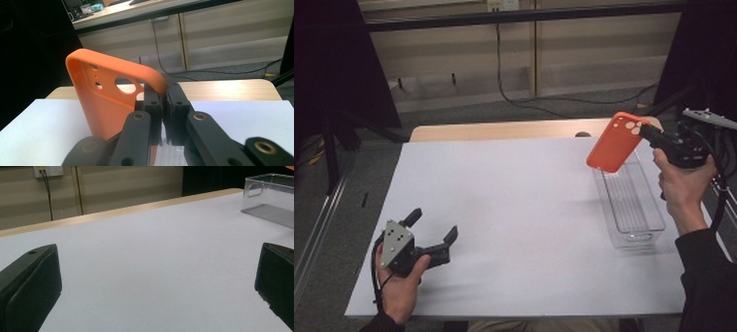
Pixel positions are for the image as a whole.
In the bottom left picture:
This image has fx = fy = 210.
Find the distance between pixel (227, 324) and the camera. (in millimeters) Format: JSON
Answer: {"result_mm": 204}
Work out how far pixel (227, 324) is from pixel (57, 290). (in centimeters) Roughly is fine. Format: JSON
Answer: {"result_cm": 17}
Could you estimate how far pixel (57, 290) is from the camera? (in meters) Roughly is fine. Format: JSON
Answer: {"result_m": 0.09}
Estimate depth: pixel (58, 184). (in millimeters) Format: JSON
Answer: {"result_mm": 1323}
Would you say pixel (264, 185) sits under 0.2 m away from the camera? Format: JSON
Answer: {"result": false}
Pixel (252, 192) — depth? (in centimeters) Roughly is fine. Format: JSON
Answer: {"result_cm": 43}
